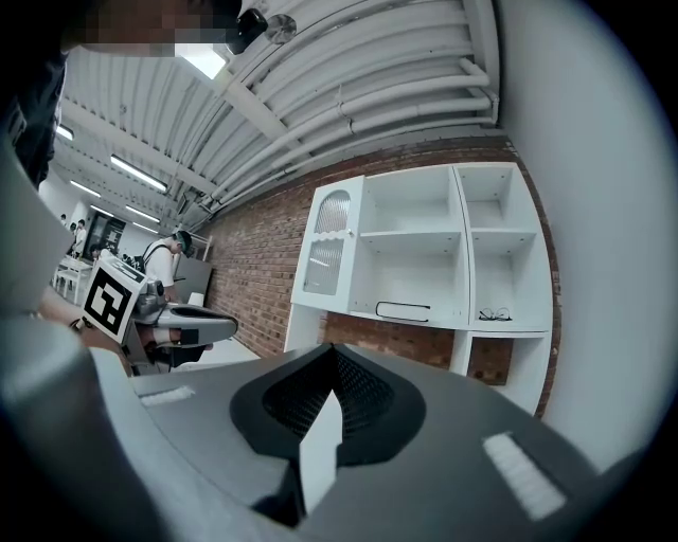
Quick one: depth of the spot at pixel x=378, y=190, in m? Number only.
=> 0.769
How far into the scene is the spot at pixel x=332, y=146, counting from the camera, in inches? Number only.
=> 46.6
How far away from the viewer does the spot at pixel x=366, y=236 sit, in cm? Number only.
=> 63.8
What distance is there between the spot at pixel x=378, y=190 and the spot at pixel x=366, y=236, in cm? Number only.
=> 32.1
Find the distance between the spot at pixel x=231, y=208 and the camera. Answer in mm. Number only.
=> 2478
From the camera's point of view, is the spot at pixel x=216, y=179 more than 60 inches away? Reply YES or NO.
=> YES
